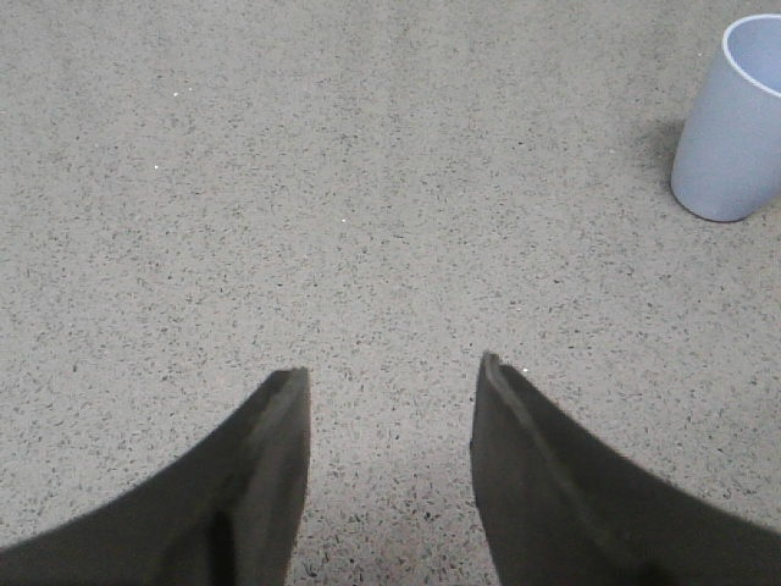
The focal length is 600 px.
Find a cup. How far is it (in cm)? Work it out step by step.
Position in the image: (727, 158)
Endpoints: (726, 31), (726, 221)
Span in pixels = 221 − 31 = 190 px
Physical span ≈ 11.6 cm
Distance = focal length × physical span ÷ span in pixels = 600 × 11.6 ÷ 190 = 36.6 cm
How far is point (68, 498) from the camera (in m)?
0.282
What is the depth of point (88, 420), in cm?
30.4
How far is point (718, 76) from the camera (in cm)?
32.6
